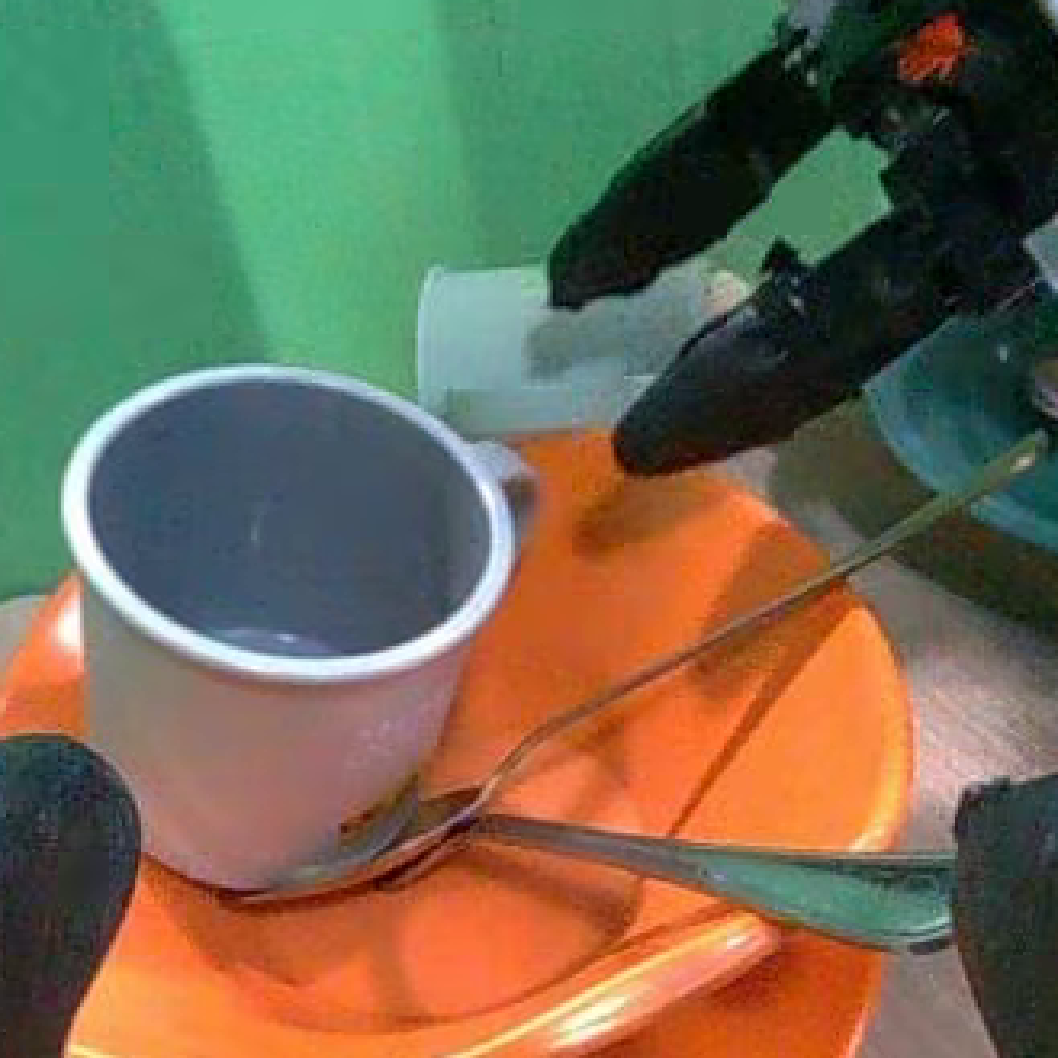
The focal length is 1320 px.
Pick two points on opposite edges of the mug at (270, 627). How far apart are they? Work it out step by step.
Actual span ≈ 7.8 cm
Opposite edges: (64, 531), (452, 712)
Span in the image = √((452 - 64)² + (712 - 531)²) = 428 px
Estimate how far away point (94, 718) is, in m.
0.26
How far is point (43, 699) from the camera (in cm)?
27.9
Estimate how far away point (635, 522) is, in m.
0.30
